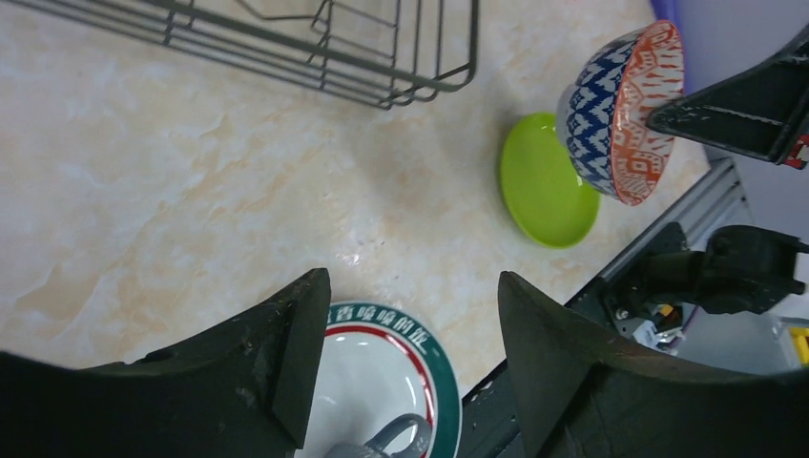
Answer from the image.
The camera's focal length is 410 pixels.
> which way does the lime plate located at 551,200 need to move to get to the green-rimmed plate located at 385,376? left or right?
Left.
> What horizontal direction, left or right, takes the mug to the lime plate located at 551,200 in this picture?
Right.
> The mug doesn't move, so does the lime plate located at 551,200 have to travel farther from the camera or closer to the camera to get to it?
Closer.
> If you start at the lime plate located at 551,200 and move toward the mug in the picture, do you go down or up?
Down.
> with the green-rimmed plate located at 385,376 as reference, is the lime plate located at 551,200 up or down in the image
Up.
